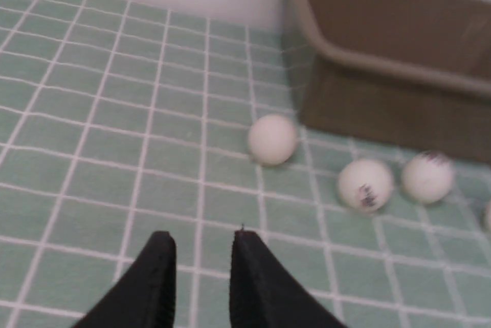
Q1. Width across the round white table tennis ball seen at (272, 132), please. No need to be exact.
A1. About 39 mm

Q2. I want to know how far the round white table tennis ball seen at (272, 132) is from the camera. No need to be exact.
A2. About 367 mm

